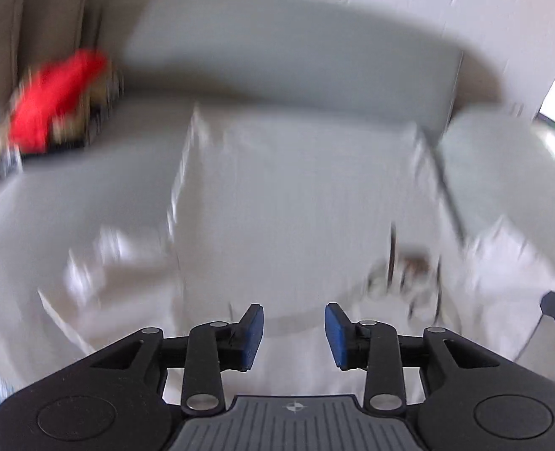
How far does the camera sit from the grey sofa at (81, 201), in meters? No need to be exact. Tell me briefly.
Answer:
Along the camera's viewing axis, the grey sofa at (81, 201) is 0.38 meters out.
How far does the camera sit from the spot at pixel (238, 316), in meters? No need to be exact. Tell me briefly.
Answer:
Along the camera's viewing axis, the spot at pixel (238, 316) is 0.29 meters out.
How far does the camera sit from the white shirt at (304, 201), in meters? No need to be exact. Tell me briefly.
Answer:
Along the camera's viewing axis, the white shirt at (304, 201) is 0.42 meters out.
